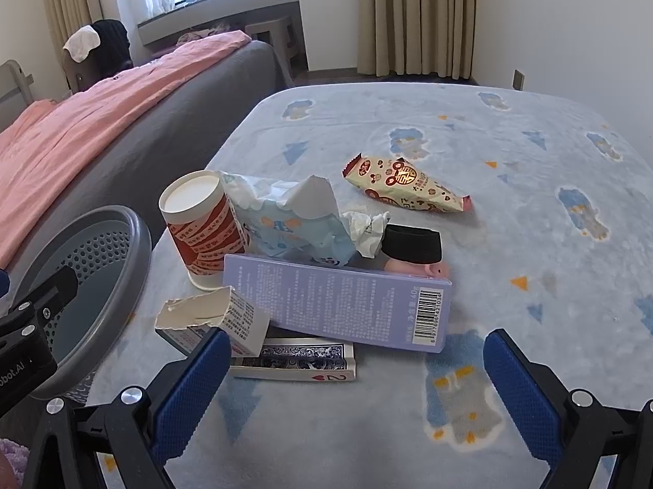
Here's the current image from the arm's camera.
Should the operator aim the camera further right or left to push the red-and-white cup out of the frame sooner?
right

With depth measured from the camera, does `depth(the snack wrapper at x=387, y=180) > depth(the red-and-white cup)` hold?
yes

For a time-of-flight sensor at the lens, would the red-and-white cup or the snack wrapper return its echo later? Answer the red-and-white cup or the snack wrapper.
the snack wrapper

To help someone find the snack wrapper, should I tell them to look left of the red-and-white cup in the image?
no

